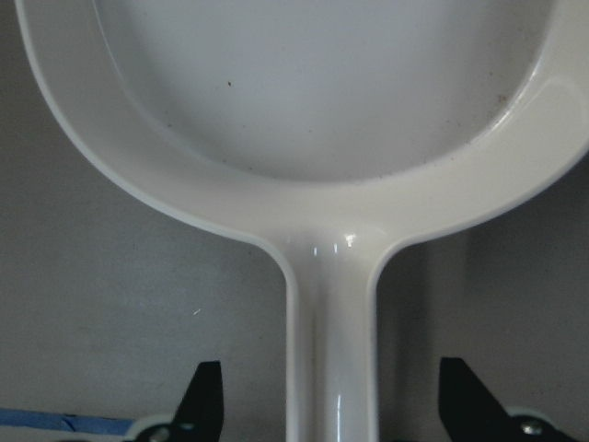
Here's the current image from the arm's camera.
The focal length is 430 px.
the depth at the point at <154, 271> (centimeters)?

Around 21 cm.

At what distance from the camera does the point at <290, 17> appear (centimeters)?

Somewhere near 18 cm.

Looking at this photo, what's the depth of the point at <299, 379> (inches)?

Close to 6 in.

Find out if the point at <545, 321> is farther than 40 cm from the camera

no

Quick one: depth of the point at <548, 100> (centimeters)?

18 cm.

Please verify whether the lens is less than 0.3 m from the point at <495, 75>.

yes

